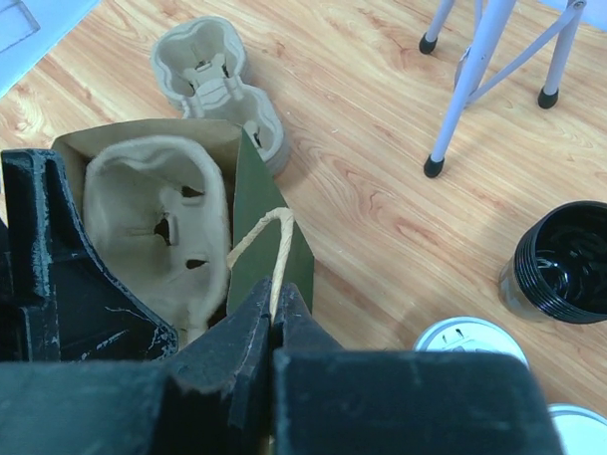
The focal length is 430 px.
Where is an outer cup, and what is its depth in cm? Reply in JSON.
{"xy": [581, 276], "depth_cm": 37.9}
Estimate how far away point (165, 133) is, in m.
0.238
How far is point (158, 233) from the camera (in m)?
0.271
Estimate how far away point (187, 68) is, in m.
0.530
